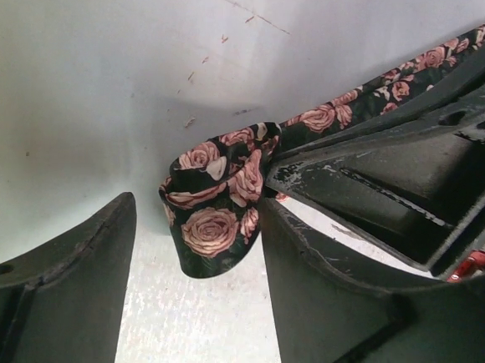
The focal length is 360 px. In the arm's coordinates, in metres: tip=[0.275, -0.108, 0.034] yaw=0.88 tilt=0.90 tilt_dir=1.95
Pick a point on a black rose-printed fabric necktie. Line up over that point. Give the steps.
Black rose-printed fabric necktie: pixel (211, 191)
Going straight down, the gripper lands at: (194, 206)
Error right in the image ≈ 0.003 m
Error up in the image ≈ 0.007 m
Image right, in the arm's axes = (cos(yaw), sin(yaw)) = (cos(0.88), sin(0.88)) = (0.637, 0.771)
Image up, in the arm's axes = (-sin(yaw), cos(yaw)) = (-0.771, 0.637)
Move = error right · image right + error up · image up = 0.003 · (0.637, 0.771) + 0.007 · (-0.771, 0.637) = (-0.003, 0.007) m
New position = tip + move = (0.275, -0.108) + (-0.003, 0.007) = (0.272, -0.101) m
Length of the move = √((-0.003)² + 0.007²) = 0.008 m
Lined up before the move (within 0.02 m)? 0.008 < 0.02, so yes
